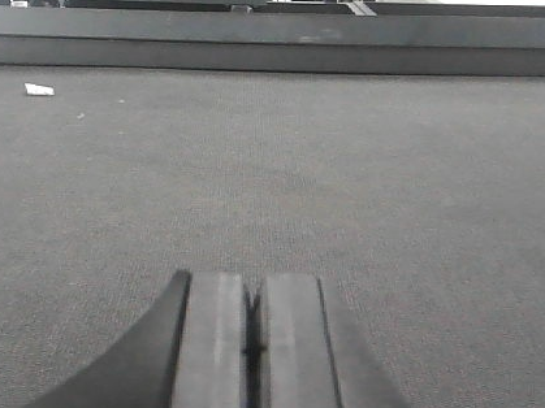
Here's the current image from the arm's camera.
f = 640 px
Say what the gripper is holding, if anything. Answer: The gripper isn't visibly holding anything.
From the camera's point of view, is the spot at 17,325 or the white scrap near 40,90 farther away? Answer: the white scrap near 40,90
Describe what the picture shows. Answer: A pair of grey gripper jaws points out over a mostly bare, dark grey textured surface, with a small white scrap near the upper left and a dark horizontal bar along the far edge.
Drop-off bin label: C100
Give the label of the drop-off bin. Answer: The drop-off bin's label is C100.
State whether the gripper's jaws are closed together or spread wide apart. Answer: The gripper's jaws are closed together, or very nearly so.
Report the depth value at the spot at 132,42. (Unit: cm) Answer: 90.1 cm
